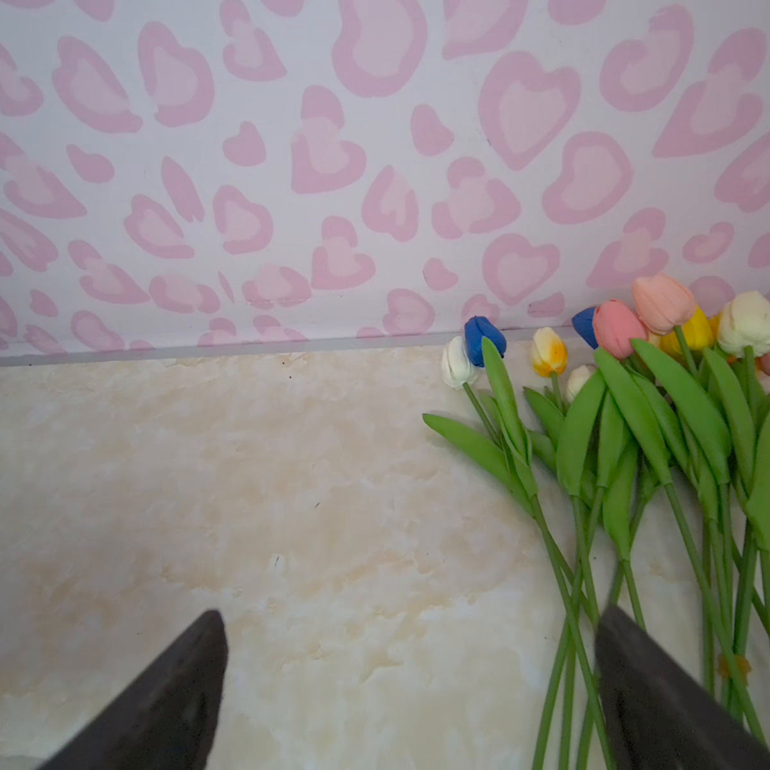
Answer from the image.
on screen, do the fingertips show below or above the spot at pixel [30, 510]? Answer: below
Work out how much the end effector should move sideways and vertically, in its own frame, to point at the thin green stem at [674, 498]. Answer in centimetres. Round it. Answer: right by 18, down by 10
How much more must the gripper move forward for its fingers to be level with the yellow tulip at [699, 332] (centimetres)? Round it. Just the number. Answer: 23
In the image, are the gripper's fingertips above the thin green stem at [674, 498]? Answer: no
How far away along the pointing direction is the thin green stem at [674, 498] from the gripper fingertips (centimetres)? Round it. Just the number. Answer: 16
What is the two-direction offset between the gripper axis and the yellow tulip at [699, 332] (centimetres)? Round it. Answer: right by 22, down by 2
